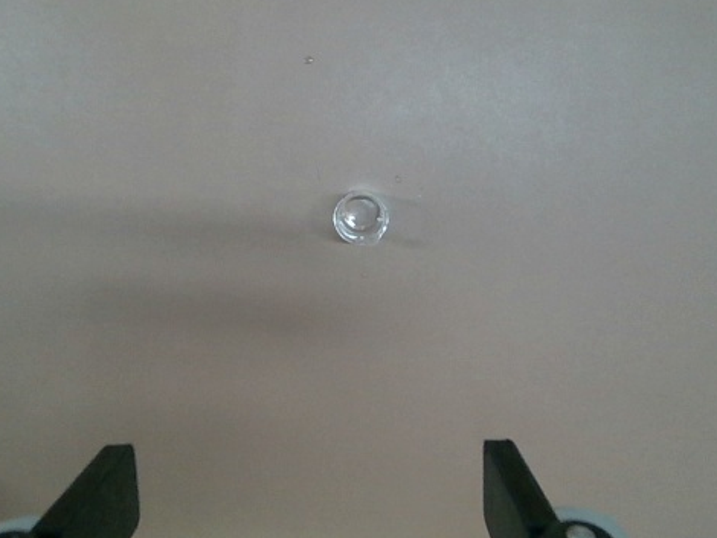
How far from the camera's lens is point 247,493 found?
674mm

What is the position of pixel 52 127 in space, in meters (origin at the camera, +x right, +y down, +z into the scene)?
(-0.315, -0.146, 0.595)

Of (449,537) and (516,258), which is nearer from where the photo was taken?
(516,258)

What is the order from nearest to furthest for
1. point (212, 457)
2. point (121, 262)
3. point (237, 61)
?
point (237, 61)
point (121, 262)
point (212, 457)

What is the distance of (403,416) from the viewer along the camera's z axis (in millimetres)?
653

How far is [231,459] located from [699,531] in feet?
1.73

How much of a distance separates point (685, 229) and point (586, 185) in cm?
11.4

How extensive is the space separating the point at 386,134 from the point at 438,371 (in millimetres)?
256

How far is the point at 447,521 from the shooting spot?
677mm

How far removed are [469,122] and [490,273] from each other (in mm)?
157

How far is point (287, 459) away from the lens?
665 mm

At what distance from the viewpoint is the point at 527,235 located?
0.61 metres

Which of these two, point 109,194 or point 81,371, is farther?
point 81,371

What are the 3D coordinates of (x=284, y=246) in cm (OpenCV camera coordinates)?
(-7.7, -2.4, 61.6)

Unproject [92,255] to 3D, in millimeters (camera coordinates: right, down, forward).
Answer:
(-282, -15, 621)

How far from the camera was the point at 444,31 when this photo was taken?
571mm

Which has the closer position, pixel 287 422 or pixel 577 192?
pixel 577 192

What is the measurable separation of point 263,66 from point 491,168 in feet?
0.83

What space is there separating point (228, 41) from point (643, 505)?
0.67 m

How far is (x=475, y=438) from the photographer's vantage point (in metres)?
0.66

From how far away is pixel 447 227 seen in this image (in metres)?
0.61

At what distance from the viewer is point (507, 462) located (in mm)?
142

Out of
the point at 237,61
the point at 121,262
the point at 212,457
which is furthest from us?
the point at 212,457
